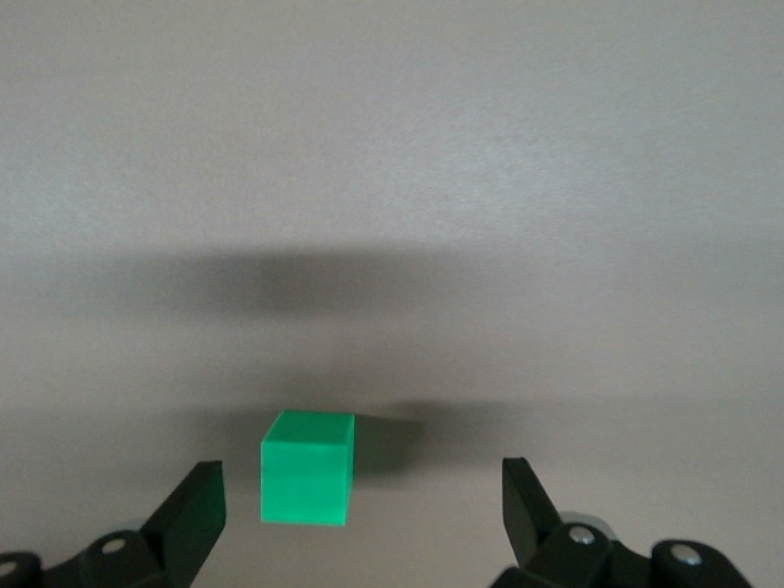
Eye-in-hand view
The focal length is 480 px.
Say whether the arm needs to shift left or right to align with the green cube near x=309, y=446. left
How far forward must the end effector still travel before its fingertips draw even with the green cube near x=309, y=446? roughly 2.7 cm
